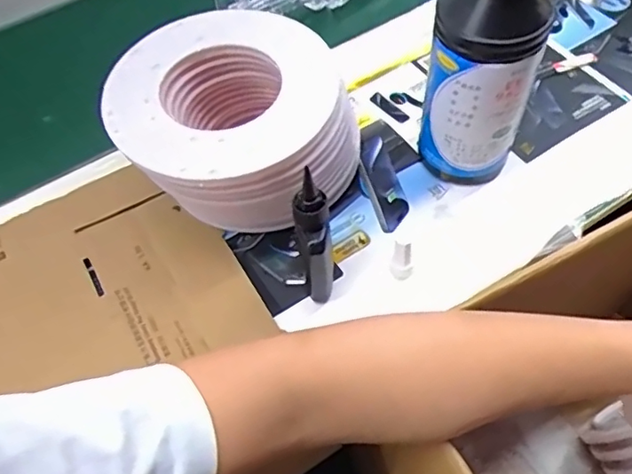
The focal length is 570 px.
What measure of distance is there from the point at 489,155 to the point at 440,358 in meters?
0.25

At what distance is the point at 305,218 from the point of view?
40.7 centimetres

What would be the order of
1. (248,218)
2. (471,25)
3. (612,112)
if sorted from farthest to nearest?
(612,112) → (248,218) → (471,25)

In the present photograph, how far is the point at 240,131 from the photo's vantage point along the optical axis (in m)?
0.45

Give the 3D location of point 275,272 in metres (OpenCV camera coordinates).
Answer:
(-0.036, 0.032, 0.502)

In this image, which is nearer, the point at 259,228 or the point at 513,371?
the point at 513,371

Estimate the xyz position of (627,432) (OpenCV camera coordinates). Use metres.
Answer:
(0.336, 0.211, 0.612)

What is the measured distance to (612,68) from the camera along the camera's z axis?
626 mm

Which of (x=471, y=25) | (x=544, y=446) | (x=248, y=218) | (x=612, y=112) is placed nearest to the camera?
(x=471, y=25)

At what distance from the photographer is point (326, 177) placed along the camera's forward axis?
48.3 centimetres

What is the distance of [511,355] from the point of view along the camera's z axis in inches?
13.17

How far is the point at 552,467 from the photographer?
71.9cm

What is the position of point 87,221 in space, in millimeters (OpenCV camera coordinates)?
(-215, -15, 533)

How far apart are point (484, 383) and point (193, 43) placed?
1.207ft

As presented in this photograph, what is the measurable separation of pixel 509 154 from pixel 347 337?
30.4 cm

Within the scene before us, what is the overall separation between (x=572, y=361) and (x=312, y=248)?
0.604 feet

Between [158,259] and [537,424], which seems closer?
[158,259]

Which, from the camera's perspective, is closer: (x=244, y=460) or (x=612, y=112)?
(x=244, y=460)

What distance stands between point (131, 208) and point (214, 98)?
13.2 centimetres

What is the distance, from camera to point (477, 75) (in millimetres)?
428

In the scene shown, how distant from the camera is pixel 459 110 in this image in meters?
0.46

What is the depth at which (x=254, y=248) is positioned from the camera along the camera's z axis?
0.52 metres

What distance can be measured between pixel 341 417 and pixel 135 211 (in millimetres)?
316
